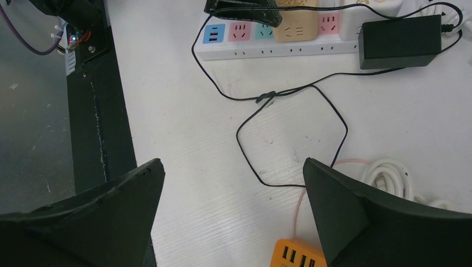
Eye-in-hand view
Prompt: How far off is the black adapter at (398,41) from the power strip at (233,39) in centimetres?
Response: 21.2 centimetres.

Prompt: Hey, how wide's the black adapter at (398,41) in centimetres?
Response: 5.1 centimetres.

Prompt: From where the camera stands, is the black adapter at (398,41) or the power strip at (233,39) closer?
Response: The black adapter.

